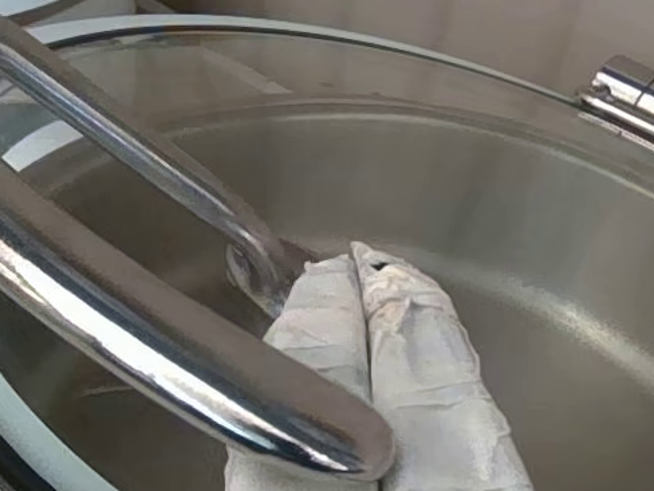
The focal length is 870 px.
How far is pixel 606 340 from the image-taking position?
0.338 metres

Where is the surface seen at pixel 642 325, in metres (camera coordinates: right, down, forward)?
(0.120, 0.031, 0.332)

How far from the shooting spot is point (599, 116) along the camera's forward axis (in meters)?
0.398

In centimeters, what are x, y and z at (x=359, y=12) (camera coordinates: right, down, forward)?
(1.9, -13.9, 53.8)

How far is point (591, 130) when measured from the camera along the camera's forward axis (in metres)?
0.365

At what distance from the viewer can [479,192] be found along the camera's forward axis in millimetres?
355

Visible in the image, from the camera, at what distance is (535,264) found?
35.4cm

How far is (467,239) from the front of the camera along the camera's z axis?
0.358m

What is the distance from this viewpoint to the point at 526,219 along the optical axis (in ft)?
1.160

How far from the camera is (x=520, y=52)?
0.470 meters

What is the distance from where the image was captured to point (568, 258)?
35.0 cm
